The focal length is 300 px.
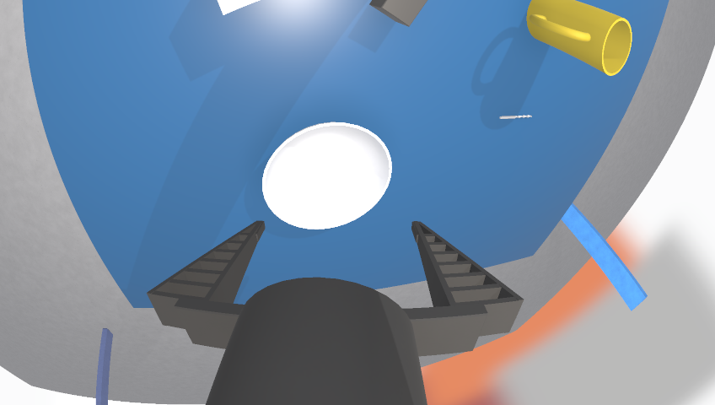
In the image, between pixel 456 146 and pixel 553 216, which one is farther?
pixel 553 216

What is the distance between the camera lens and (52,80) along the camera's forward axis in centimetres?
16.3

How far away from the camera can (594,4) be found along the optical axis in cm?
26.5

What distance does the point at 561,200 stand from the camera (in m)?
0.582

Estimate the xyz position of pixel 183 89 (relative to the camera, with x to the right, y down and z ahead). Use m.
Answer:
(-0.162, -0.105, 0.231)

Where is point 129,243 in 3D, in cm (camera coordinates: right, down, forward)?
(-31.1, 5.6, 32.2)

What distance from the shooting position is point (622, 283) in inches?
53.69

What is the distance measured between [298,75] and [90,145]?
238mm

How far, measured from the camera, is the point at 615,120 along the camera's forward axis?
0.452 m

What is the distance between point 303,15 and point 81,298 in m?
2.040

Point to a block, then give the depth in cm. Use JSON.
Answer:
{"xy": [400, 9], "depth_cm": 21.2}

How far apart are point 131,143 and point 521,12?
45.6cm

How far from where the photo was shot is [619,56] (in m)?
0.211

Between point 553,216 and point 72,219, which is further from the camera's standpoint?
point 72,219

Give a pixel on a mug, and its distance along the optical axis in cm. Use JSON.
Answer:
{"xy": [587, 24], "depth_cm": 19.6}

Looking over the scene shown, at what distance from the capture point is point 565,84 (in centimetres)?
35.4

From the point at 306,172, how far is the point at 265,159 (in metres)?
0.050

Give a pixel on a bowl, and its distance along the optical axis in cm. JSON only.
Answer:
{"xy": [326, 175], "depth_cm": 34.6}

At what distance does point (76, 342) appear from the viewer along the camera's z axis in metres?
1.477

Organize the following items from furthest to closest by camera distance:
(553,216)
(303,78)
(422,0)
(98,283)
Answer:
(98,283)
(553,216)
(303,78)
(422,0)
